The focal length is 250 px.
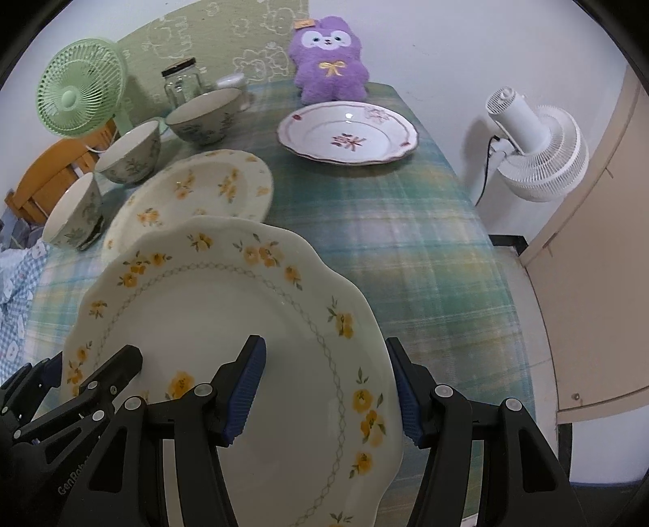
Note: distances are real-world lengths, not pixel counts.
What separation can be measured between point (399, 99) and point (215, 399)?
0.54m

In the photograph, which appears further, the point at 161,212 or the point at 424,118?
the point at 424,118

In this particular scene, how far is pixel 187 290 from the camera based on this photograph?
5.46 inches

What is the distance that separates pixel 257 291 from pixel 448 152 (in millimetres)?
738

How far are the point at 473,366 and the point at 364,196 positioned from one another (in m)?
0.19

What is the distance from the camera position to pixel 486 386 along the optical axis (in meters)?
0.15

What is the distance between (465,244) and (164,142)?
52.5cm

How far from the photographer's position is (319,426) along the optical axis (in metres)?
0.10

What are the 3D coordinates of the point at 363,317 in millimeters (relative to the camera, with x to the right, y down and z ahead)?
(17, 16, 101)

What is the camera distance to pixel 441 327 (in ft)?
0.58

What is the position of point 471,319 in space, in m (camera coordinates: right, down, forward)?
(0.122, 0.035, 0.178)

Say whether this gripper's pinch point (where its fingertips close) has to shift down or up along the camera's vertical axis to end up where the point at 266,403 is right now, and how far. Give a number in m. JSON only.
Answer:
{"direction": "down", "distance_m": 0.028}

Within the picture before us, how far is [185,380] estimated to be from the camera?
0.393ft

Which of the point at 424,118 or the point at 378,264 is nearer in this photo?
the point at 378,264

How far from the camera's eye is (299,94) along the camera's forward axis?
16.01 inches

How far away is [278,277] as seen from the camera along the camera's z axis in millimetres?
127

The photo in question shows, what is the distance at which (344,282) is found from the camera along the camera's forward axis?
108 millimetres

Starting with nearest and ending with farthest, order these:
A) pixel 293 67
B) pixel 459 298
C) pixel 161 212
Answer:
pixel 459 298, pixel 161 212, pixel 293 67

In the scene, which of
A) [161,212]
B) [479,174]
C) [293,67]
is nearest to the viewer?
[161,212]

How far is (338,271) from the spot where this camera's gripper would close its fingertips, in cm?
8.7

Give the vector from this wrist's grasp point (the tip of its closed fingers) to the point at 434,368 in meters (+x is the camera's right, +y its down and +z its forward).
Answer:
(0.081, 0.030, 0.034)

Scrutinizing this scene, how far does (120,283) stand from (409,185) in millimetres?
285

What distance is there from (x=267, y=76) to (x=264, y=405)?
0.61m

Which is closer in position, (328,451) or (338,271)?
(328,451)

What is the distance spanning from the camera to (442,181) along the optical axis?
258 mm

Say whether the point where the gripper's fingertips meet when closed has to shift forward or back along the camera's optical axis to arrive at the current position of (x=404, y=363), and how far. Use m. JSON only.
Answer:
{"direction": "back", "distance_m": 0.038}

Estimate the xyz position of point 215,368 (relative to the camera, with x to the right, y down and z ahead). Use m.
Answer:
(-0.059, 0.050, 0.123)
